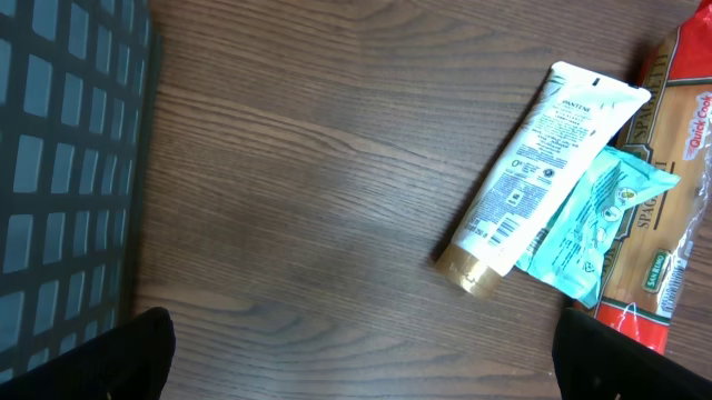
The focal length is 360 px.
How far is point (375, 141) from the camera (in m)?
0.313
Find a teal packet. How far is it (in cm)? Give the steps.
Location: (621, 181)
Opposite edges: (554, 286), (639, 158)
Size in pixels = √((639 - 554)² + (286 - 158)²) = 154 px
Physical size ≈ 11.8 cm
Depth = focal length · physical size / size in pixels = 360 · 11.8 / 154 = 27.6 cm
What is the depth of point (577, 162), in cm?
27.5
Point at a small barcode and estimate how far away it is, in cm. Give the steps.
Location: (507, 226)
Opposite edges: (489, 244), (513, 221)
Size in pixels = √((513 - 489)² + (244 - 221)²) = 33 px
Physical size ≈ 2.6 cm
Depth = focal length · physical size / size in pixels = 360 · 2.6 / 33 = 28.4 cm
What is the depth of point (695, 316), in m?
0.323
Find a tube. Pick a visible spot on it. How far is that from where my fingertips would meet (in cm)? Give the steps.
Where the fingertips would meet: at (353, 328), depth ≈ 9.5 cm
Tube: at (586, 105), depth ≈ 28.7 cm
Ahead = object depth - fingertip depth = 28.7 - 9.5 = 19.2 cm
Right of the fingertips ≈ 18.5 cm
Down from the fingertips ≈ -11.1 cm
Total distance = √(ahead² + right² + down²) = √(19.2² + 18.5² + (-11.1)²) = 28.9 cm
